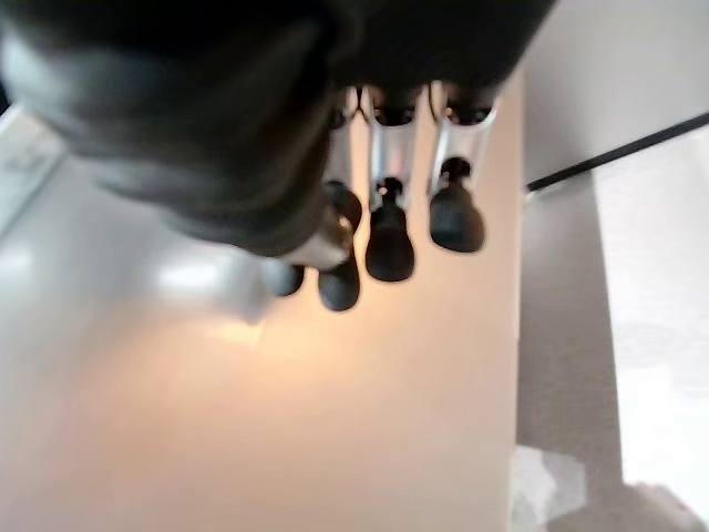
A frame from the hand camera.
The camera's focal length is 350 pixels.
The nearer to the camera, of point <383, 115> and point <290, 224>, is point <290, 224>.
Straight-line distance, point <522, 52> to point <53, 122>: 8 centimeters.
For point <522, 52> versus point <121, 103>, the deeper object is point <522, 52>.
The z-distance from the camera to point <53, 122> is 4 centimeters.
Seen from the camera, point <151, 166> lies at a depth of 4 centimeters.
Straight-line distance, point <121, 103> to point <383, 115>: 10 centimeters.
